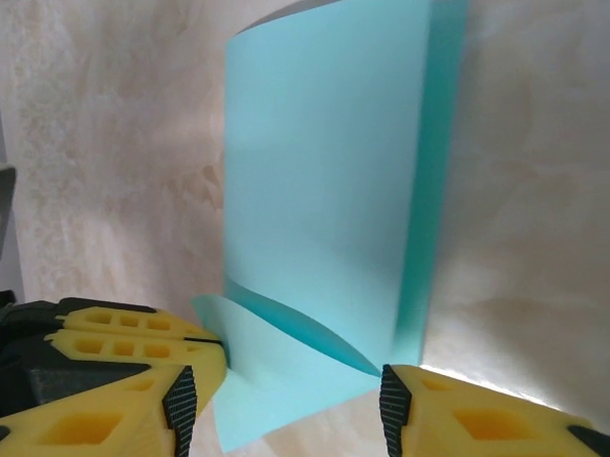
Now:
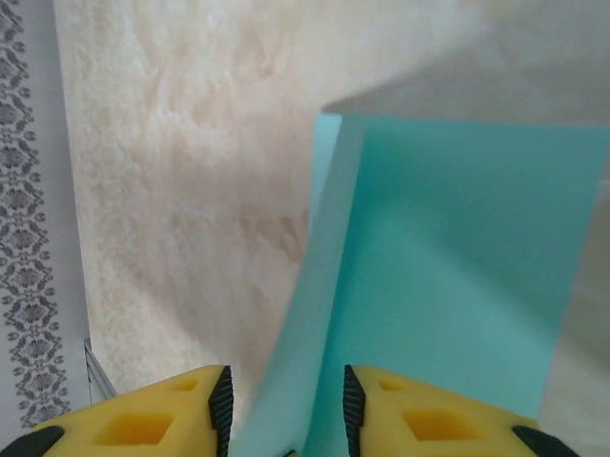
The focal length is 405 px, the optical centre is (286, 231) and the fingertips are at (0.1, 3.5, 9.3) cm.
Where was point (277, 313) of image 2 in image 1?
[206, 268]
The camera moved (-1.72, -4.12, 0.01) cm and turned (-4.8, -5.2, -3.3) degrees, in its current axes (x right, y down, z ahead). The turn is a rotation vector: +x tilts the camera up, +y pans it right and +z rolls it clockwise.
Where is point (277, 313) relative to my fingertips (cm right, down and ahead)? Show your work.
In image 1: (206, 268)
Lens distortion: small
Corrected for the turn = (206, 268) rotated by (4.8, 5.2, 3.3) degrees = (243, 230)
Shift in y = 230 - 313 = -83 px
Pixels from centre = 230 - 231 = -1 px
Depth = (focal length × move down - pixels from centre × move ahead) / shift = (405 × (-4.12) - (-1) × 0.01) / (-83) = (-1668.6 - (-0.01)) / (-83) = -1668.59 / (-83) = 20.1 cm
Right of the camera = (x - centre x) × depth / focal length = (277 - 286) × 20.1 / 405 = -0.4 cm
Down from the camera = (y - centre y) × depth / focal length = (313 - 231) × 20.1 / 405 = 4.1 cm
From the fingertips = (right, down, depth) - fingertips = (-0.4, 4.1, 20.1) - (0.1, 3.5, 9.3) = (-0.5, 0.6, 10.8) cm
Between the fingers? no
